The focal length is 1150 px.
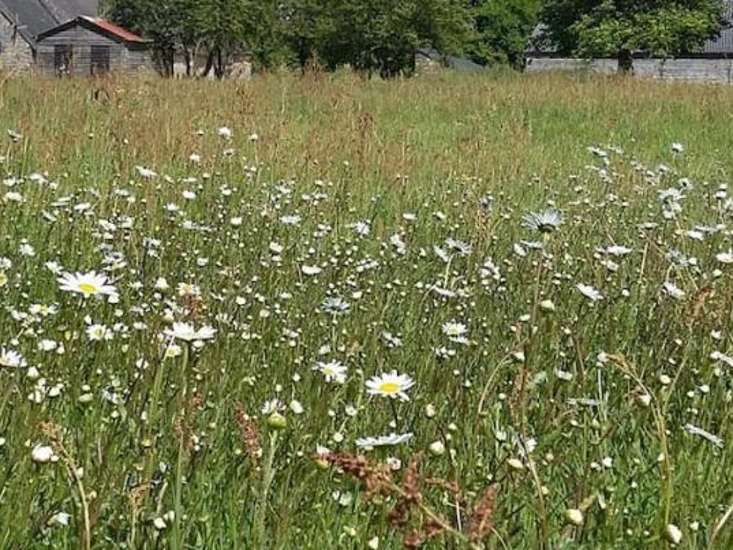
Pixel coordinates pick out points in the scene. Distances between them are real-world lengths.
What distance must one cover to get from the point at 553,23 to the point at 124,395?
60594mm

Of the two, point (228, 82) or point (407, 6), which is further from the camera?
point (407, 6)

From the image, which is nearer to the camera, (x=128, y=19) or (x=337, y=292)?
(x=337, y=292)

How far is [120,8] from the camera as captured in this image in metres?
61.5

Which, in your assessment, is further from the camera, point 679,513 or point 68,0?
point 68,0

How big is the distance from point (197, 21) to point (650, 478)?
52510 millimetres

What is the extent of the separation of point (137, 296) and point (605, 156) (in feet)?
17.5

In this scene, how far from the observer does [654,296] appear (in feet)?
16.0

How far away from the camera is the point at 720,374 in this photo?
13.0ft

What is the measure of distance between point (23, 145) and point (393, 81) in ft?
26.0

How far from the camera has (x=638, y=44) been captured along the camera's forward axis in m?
57.8

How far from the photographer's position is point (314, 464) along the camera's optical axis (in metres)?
2.73

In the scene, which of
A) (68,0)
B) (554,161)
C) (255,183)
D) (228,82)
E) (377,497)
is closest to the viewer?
(377,497)

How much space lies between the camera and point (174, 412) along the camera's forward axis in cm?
295

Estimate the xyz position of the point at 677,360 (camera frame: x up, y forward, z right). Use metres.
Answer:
(-0.28, 3.96, 1.02)

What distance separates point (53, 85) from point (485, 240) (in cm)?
770

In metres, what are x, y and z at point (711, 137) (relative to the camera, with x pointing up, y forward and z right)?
(1.45, 12.50, 3.58)

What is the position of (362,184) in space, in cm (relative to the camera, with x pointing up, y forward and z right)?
(59, 749, -4)

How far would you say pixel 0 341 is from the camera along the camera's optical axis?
358 centimetres

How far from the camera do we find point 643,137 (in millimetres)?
12446

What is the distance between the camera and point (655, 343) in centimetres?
410

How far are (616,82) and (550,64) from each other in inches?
2425

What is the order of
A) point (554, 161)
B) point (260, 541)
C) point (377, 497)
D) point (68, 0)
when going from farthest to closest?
point (68, 0) → point (554, 161) → point (260, 541) → point (377, 497)
